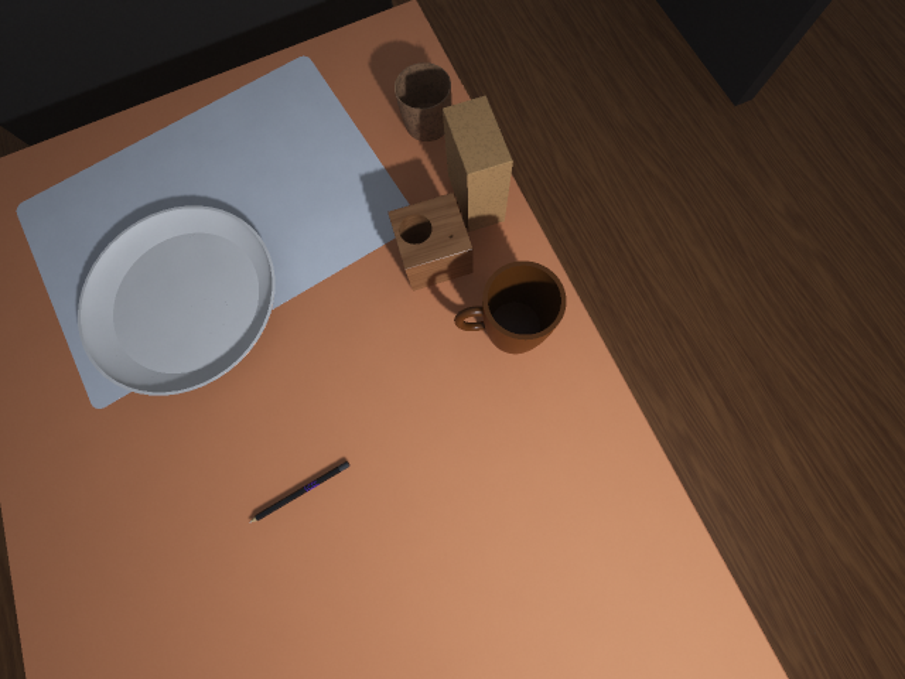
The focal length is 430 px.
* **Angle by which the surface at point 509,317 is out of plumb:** 90 deg
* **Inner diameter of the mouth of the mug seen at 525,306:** 7.0 centimeters
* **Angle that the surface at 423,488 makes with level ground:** 0 deg
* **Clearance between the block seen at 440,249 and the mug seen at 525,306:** 4.5 centimeters
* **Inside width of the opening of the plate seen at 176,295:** 23.2 centimeters
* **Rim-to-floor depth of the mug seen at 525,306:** 9.1 centimeters
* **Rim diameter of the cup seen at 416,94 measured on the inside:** 6.6 centimeters
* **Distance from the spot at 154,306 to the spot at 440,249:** 36.4 centimeters
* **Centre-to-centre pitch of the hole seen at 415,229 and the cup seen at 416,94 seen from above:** 19.5 centimeters
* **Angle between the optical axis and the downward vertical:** 14 deg
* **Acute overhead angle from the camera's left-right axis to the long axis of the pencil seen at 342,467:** 30 deg
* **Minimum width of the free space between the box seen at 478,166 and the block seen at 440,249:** 1.1 centimeters
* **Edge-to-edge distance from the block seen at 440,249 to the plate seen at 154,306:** 15.1 centimeters
